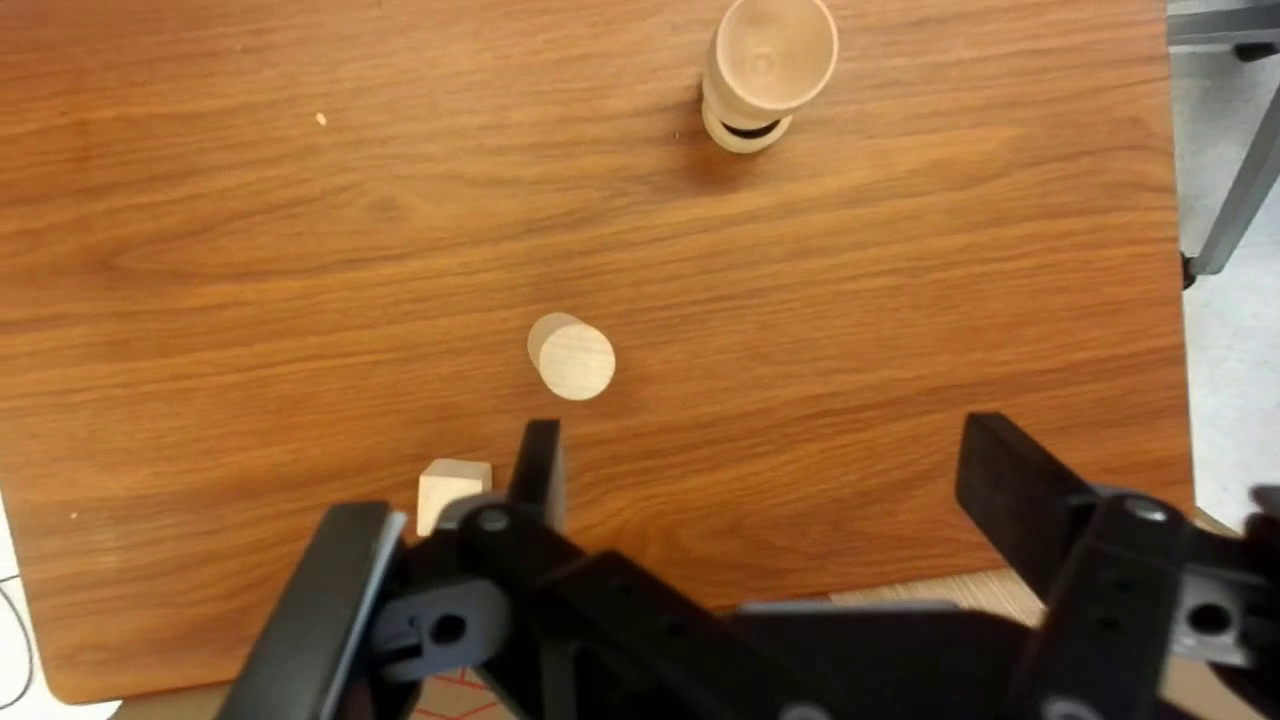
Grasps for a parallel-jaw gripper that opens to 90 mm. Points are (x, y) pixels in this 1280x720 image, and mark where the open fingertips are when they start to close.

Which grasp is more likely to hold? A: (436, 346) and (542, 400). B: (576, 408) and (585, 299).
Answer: B

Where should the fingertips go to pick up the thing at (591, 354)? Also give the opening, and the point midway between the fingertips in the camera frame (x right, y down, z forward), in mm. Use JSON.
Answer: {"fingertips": [[527, 327], [633, 379]], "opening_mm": 51, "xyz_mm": [-25, -3, 317]}

